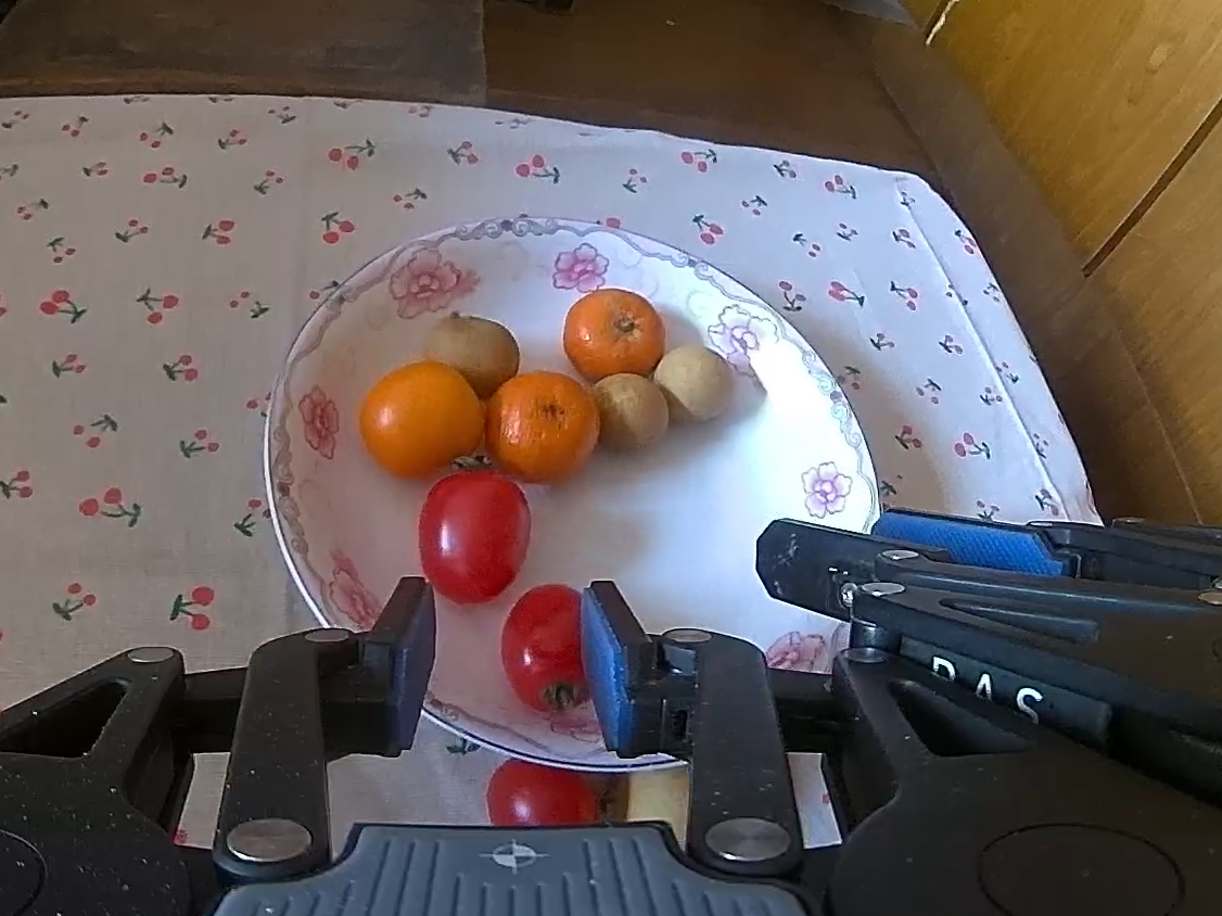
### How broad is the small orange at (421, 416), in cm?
3.5 cm

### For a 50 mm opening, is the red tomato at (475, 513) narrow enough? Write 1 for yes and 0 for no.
1

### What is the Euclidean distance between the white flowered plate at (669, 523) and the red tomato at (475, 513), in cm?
7.3 cm

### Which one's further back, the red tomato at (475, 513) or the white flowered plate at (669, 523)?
the white flowered plate

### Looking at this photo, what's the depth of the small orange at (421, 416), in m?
0.230 m

